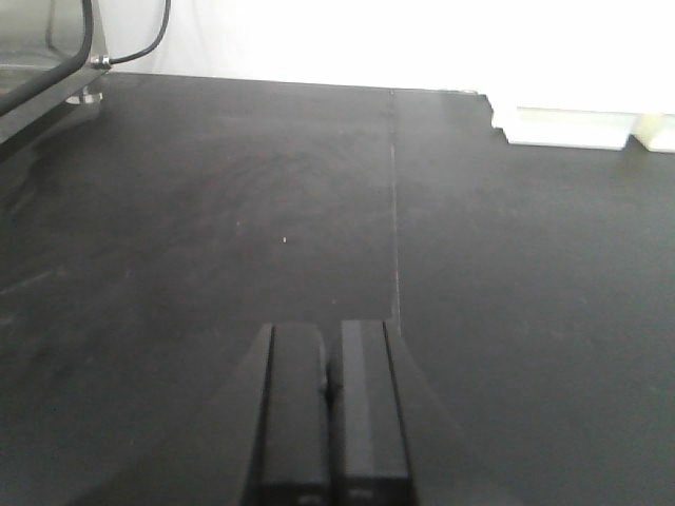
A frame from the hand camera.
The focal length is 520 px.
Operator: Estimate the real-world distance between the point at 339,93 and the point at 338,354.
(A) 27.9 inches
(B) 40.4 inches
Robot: (A) 27.9 inches
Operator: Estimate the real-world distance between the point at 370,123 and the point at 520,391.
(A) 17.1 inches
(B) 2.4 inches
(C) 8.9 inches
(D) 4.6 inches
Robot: (A) 17.1 inches
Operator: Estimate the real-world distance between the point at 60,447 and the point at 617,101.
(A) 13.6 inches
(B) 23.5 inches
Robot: (B) 23.5 inches
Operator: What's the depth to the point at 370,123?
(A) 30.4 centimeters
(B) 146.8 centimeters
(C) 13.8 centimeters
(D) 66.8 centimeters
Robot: (D) 66.8 centimeters
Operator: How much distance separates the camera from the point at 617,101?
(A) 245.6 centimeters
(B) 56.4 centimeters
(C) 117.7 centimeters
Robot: (B) 56.4 centimeters
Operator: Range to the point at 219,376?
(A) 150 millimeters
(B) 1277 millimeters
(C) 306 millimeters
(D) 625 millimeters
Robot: (C) 306 millimeters
